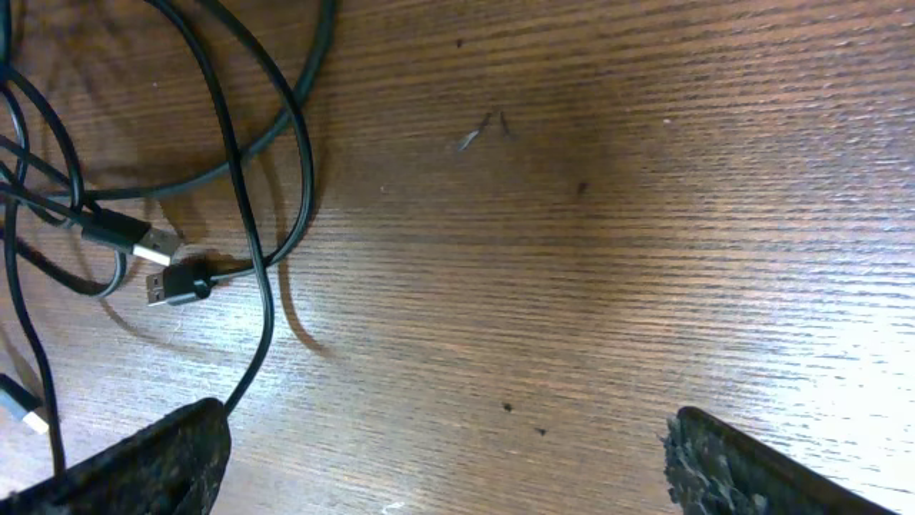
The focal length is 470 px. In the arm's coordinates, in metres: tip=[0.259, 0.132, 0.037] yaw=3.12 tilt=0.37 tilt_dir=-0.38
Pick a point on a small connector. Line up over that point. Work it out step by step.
Small connector: at (179, 286)
Going straight down, the gripper lands at: (510, 327)
Offset right in the image ≈ -0.128 m
Offset up in the image ≈ -0.003 m
Image right, in the arm's axes = (cos(yaw), sin(yaw)) = (cos(3.12), sin(3.12)) = (-1.000, 0.022)
Image up, in the arm's axes = (-sin(yaw), cos(yaw)) = (-0.022, -1.000)
Move = offset right × image right + offset up × image up = -0.128 × (-1.000, 0.022) + (-0.003) × (-0.022, -1.000) = (0.128, 0.000) m
Target = tip + move = (0.259, 0.132) + (0.128, 0.000) = (0.387, 0.132) m
Distance to move = √(0.128² + 0.000²) = 0.128 m
Lined up before the move (within 0.02 m)? 0.128 ≥ 0.02, so no
